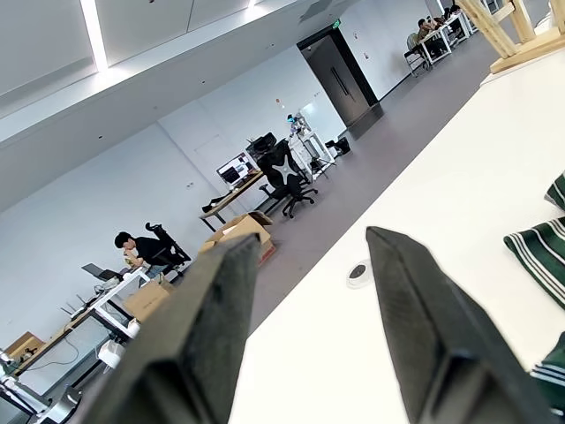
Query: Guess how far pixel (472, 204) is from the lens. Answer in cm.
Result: I'd estimate 38.8 cm.
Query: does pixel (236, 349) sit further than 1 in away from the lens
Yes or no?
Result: yes
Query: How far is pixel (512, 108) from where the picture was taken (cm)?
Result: I'd say 57.0 cm.
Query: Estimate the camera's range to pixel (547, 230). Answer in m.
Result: Maybe 0.270 m.
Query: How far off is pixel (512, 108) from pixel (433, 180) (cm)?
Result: 26.3 cm
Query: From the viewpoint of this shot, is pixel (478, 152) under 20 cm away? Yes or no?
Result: no
